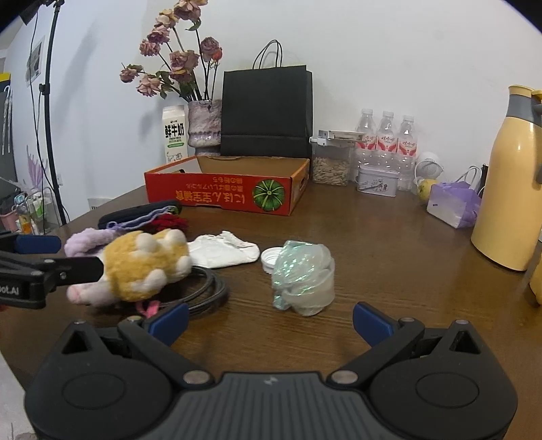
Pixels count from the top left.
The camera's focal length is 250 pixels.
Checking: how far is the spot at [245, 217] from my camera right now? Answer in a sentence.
From the viewpoint of this photo, the spot at [245, 217] is 445 mm away.

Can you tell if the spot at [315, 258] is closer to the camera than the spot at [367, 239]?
yes

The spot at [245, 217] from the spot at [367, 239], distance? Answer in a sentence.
The vector from the spot at [245, 217] to the spot at [367, 239] has a length of 212 mm.

